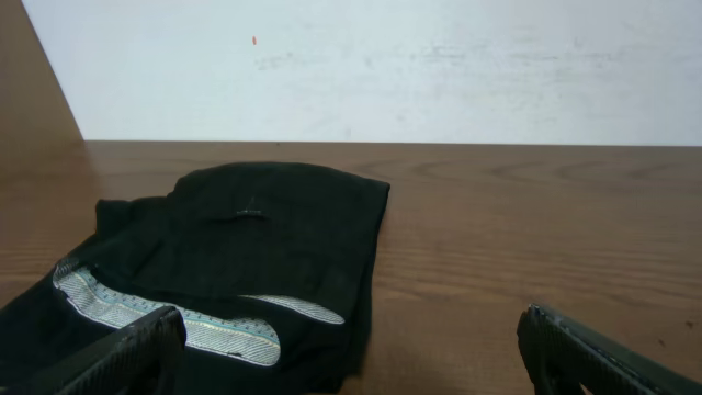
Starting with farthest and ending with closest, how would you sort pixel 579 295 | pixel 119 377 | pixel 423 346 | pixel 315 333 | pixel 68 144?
pixel 68 144 → pixel 579 295 → pixel 423 346 → pixel 315 333 → pixel 119 377

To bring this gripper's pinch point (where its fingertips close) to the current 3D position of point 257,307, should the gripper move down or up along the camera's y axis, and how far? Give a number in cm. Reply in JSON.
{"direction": "down", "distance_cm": 4.4}

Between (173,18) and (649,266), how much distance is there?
68.9cm

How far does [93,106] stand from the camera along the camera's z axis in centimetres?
62.6

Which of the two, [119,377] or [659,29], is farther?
[659,29]

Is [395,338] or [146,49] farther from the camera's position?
[146,49]

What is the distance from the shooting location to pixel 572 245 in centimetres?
37.4

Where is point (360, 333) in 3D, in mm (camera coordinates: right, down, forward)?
(5, 103, 272)

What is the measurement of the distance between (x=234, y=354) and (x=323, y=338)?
0.062 meters

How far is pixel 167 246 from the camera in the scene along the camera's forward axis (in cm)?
30.7

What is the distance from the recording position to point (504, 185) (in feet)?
1.577

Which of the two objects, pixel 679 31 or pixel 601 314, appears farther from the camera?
pixel 679 31

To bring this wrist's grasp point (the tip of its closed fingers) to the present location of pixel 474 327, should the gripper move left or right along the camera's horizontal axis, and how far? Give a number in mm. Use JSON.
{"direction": "right", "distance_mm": 99}

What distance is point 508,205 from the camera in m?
0.441

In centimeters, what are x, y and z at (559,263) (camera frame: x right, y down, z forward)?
(20.4, 6.5, 35.0)

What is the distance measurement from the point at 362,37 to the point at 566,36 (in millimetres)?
297

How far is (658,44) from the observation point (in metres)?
0.508

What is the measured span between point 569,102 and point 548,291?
1.232 ft

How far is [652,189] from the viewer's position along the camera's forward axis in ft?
1.533

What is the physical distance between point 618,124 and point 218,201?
61.7 cm

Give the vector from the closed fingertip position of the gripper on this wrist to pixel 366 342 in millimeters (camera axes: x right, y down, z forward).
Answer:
(12, 78, 180)

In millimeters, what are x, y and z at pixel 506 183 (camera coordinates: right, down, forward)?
(209, -20, 486)

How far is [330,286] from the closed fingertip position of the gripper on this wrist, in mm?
175

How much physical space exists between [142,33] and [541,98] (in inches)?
25.13

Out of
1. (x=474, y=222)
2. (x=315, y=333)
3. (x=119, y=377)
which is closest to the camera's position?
(x=119, y=377)

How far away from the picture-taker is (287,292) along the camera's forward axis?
0.260m

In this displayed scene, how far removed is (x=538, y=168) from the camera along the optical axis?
20.59 inches
